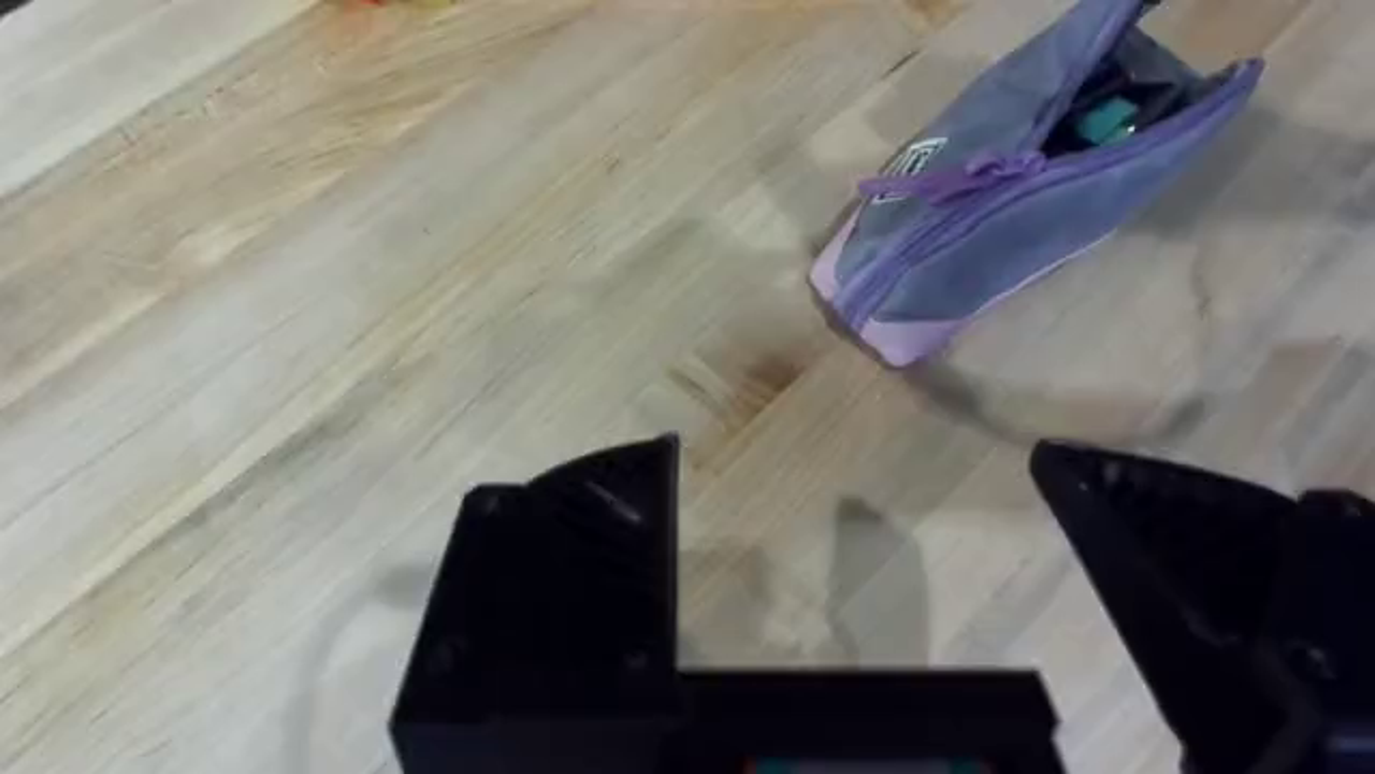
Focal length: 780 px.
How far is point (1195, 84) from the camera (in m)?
0.387
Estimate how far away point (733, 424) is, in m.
0.378
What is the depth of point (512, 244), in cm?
39.0
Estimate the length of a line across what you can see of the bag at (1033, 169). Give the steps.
Actual size ≈ 9.1 cm
Edge pixels: (967, 89), (1094, 243)
Size in the image = √((1094 - 967)² + (243 - 89)²) = 200 px
